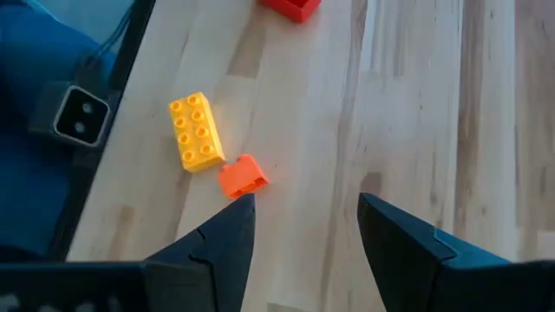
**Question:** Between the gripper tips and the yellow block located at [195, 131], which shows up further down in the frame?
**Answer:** The gripper tips

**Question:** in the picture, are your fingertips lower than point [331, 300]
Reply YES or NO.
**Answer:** NO

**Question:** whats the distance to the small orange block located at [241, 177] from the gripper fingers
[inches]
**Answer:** Around 4.5 in

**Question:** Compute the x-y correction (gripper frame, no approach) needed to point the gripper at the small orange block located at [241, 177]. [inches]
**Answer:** Left: 1.7 in; down: 1.4 in

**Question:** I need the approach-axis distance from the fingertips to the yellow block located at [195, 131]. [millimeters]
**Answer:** Around 138 mm

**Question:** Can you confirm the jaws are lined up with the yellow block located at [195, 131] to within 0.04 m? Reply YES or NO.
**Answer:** NO

